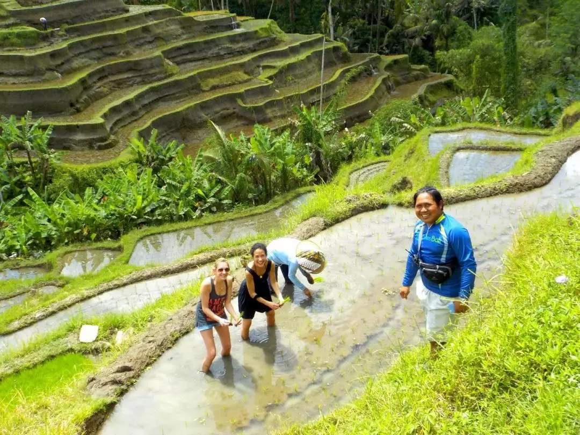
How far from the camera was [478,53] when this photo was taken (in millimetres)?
20812

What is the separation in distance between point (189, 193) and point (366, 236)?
5727 mm

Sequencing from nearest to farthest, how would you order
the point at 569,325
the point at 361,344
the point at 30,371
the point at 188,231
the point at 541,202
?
the point at 569,325, the point at 361,344, the point at 30,371, the point at 541,202, the point at 188,231

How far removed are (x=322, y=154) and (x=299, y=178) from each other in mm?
1225

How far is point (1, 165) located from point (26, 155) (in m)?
1.68

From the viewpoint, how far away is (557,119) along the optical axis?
43.7 ft

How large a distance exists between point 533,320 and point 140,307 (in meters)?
4.97

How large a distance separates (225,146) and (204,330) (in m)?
7.47

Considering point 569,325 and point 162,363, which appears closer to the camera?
point 569,325

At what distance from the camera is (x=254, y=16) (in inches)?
1353

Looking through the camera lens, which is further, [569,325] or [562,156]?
[562,156]

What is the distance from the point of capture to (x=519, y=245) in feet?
15.9

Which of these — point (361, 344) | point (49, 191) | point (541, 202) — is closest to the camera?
point (361, 344)

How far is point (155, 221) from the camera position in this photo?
430 inches

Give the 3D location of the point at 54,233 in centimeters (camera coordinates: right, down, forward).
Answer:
(-469, 33, 1038)

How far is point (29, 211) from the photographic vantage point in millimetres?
11789

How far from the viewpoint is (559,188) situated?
7.30 metres

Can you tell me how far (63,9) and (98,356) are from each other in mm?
17320

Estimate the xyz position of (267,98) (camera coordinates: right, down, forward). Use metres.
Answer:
(-0.88, -4.59, 20.12)

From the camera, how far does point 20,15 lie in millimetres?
18516

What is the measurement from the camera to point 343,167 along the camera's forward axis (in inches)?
508

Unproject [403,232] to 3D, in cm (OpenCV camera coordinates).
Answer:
(145, 19, 668)

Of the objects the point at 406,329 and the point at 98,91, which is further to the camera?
the point at 98,91
